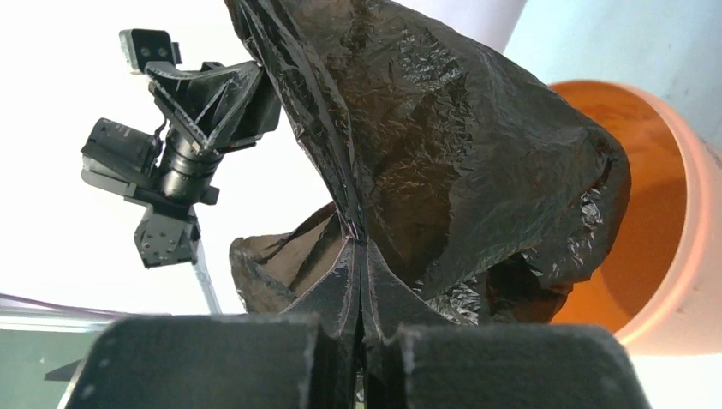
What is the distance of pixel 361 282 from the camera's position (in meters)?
0.097

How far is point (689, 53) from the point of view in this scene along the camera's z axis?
45.0 centimetres

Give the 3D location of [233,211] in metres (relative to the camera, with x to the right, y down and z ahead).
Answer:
(-0.276, 0.015, 0.800)

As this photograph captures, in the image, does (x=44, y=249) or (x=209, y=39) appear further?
(x=44, y=249)

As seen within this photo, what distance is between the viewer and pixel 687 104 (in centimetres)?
43.9

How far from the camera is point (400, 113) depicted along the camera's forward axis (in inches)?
7.14

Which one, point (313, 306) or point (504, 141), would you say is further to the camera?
point (504, 141)

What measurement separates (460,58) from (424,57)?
19 millimetres

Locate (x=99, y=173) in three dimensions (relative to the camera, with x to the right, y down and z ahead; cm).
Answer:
(-26.8, -3.2, 37.8)

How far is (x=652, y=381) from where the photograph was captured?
0.412m

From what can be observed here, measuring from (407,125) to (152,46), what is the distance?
322 millimetres

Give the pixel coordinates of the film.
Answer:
(444,127)

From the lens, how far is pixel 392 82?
18.3 centimetres

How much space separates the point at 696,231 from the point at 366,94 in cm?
20.9

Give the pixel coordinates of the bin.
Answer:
(675, 255)

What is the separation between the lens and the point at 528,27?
2.341 ft

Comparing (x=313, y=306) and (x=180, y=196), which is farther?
(x=180, y=196)

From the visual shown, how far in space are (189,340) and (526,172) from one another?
0.647ft

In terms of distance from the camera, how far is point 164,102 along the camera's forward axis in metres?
0.333
